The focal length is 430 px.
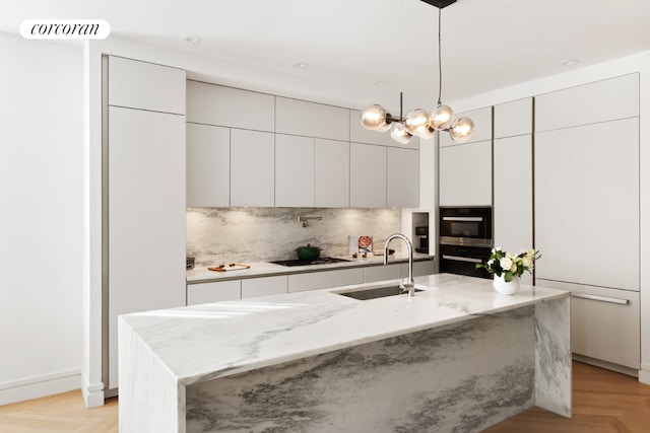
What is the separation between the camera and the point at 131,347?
76.7 inches

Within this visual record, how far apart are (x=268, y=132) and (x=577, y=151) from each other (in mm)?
2929

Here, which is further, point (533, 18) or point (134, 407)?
point (533, 18)

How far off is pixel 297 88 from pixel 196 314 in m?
2.69

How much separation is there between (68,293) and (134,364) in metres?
2.01

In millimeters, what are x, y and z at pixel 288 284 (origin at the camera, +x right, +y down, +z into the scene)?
(-345, 651, 4086)

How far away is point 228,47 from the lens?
3.45 meters

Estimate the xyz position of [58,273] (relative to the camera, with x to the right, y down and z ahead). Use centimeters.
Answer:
(-215, 46, 344)

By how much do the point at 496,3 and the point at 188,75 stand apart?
8.07 ft

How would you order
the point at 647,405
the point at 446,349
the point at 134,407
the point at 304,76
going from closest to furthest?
the point at 134,407 → the point at 446,349 → the point at 647,405 → the point at 304,76

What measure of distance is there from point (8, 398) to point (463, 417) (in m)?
3.30

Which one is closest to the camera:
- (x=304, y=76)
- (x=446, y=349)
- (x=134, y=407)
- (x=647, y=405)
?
(x=134, y=407)

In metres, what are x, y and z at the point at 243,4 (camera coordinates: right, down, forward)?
(-0.53, -1.37, 2.75)

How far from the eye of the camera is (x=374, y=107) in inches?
98.7

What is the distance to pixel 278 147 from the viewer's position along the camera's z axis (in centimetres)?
430

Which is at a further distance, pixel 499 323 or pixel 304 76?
pixel 304 76

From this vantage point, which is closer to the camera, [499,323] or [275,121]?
[499,323]

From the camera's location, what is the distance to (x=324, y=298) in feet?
8.46

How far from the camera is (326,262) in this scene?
4.57 meters

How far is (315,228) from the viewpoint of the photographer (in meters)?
4.95

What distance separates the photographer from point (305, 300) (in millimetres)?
2529

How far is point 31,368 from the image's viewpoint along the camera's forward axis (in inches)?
131

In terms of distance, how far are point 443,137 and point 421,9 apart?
103 inches
